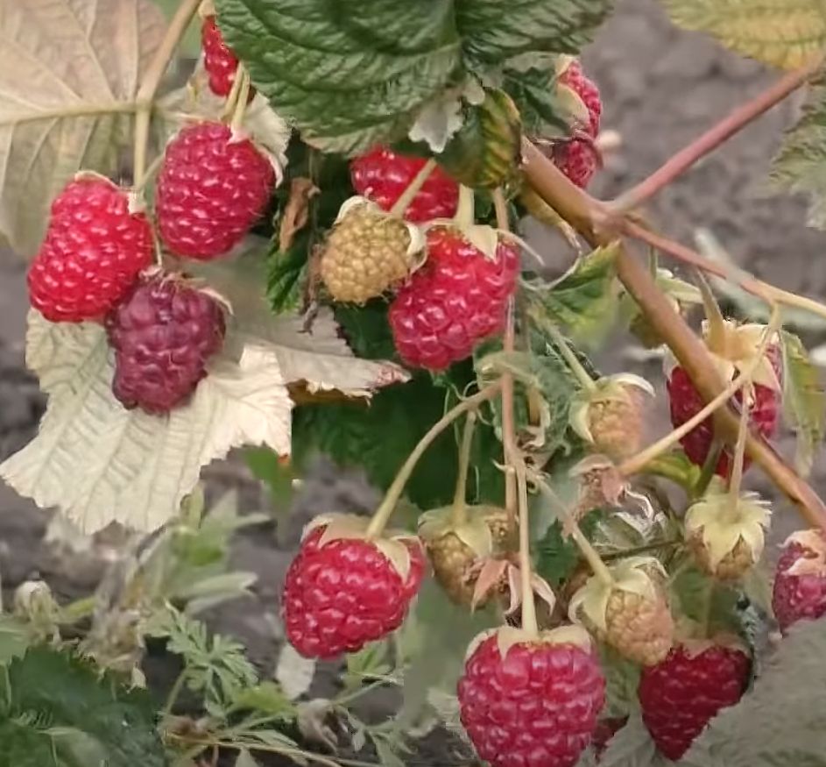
Seen from the camera, the ripe red raspberry at (451, 300) lies at a depth of 34 centimeters.
The width of the dark purple raspberry at (162, 343) is 2 centimeters.
The scene depth at the raspberry stem at (706, 410) is 36 centimeters.
The estimated length of the raspberry stem at (706, 410) is 3 centimeters.
